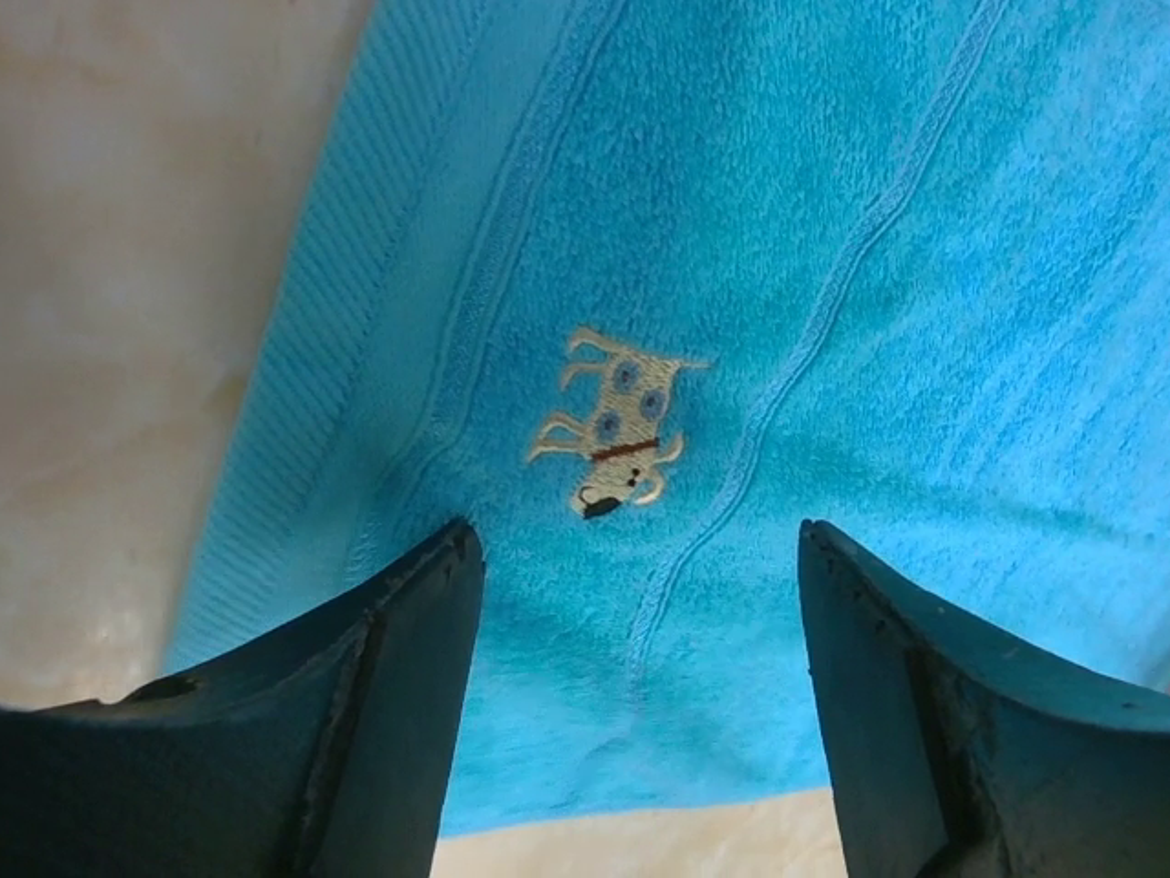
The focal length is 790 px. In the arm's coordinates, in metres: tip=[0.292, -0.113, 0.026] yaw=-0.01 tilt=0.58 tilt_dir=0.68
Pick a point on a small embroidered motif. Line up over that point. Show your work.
Small embroidered motif: at (615, 439)
Going straight down, the gripper lands at: (599, 497)
Error right in the image ~ 0.004 m
Error up in the image ~ 0.013 m
Image right, in the arm's axes = (cos(yaw), sin(yaw)) = (cos(-0.01), sin(-0.01)) = (1.000, -0.010)
Image up, in the arm's axes = (-sin(yaw), cos(yaw)) = (0.010, 1.000)
Move = error right * image right + error up * image up = 0.004 * (1.000, -0.010) + 0.013 * (0.010, 1.000) = (0.004, 0.013) m
New position = tip + move = (0.292, -0.113) + (0.004, 0.013) = (0.296, -0.100) m
Length of the move = sqrt(0.004**2 + 0.013**2) = 0.014 m
Lined up before moving (within 0.02 m)? 0.014 < 0.02, so yes
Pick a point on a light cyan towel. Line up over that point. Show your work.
Light cyan towel: at (955, 246)
Going straight down, the gripper lands at: (599, 497)
Error right in the image ~ 0.089 m
Error up in the image ~ 0.042 m
Image right, in the arm's axes = (cos(yaw), sin(yaw)) = (cos(-0.01), sin(-0.01)) = (1.000, -0.010)
Image up, in the arm's axes = (-sin(yaw), cos(yaw)) = (0.010, 1.000)
Move = error right * image right + error up * image up = 0.089 * (1.000, -0.010) + 0.042 * (0.010, 1.000) = (0.089, 0.041) m
New position = tip + move = (0.292, -0.113) + (0.089, 0.041) = (0.381, -0.072) m
Length of the move = sqrt(0.089**2 + 0.041**2) = 0.098 m
Lined up before moving (within 0.02 m)? 0.098 >= 0.02, so no
